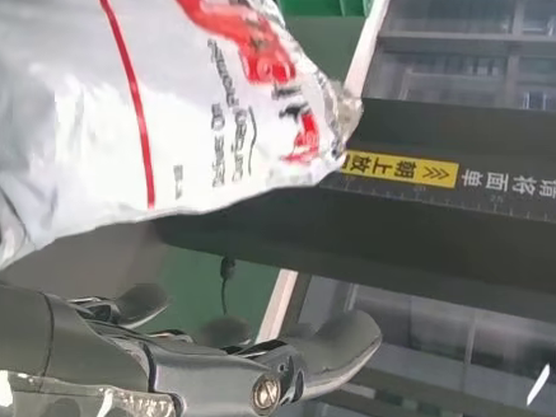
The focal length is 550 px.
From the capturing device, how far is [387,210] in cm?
31.4

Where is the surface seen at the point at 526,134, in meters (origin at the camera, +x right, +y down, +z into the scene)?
(0.139, -0.042, 0.321)

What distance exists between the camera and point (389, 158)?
332 mm

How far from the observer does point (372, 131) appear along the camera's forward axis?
34.6 cm

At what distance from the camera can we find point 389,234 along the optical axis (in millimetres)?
306

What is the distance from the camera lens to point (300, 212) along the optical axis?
1.067 feet

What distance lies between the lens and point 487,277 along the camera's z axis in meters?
0.282

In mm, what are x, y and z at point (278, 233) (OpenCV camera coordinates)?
(-1, 14, 322)

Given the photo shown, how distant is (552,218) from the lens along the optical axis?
0.291 m

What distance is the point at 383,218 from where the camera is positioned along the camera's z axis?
1.023 ft

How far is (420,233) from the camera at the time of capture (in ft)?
0.991
